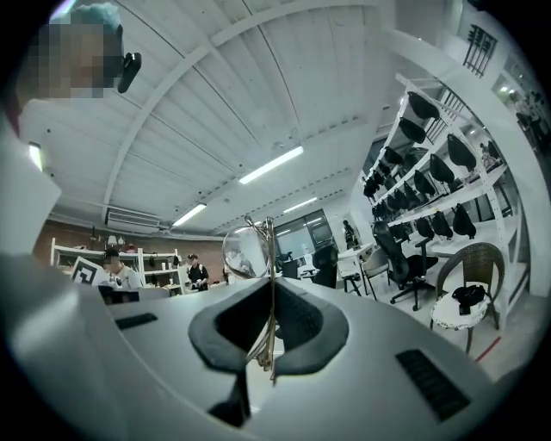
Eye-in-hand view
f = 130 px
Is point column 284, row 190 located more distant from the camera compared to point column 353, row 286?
yes
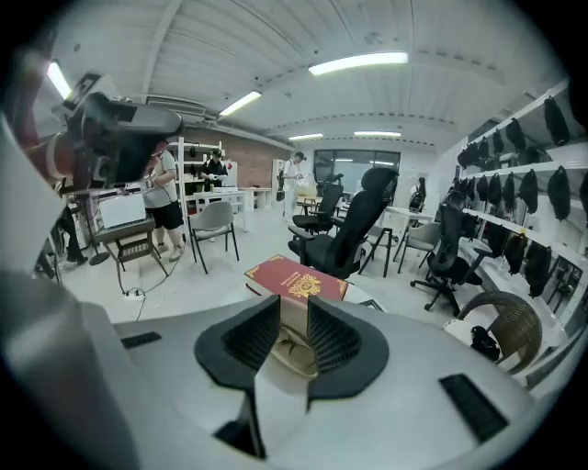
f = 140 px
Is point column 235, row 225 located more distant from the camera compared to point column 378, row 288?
yes
